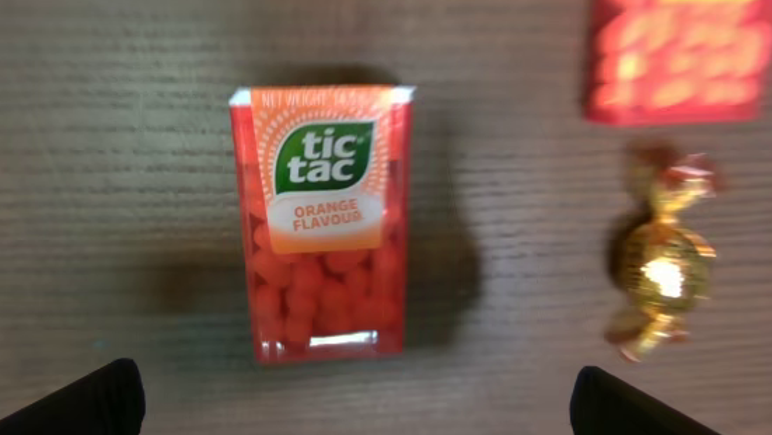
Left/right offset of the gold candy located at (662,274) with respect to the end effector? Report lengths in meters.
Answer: 0.078 meters right.
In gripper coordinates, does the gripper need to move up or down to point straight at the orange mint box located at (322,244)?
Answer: Up.
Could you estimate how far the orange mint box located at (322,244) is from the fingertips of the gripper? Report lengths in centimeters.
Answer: Approx. 3.2 centimeters.
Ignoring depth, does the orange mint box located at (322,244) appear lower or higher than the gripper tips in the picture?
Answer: Higher.
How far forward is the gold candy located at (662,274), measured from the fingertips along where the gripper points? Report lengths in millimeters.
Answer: Approx. 32 millimeters.
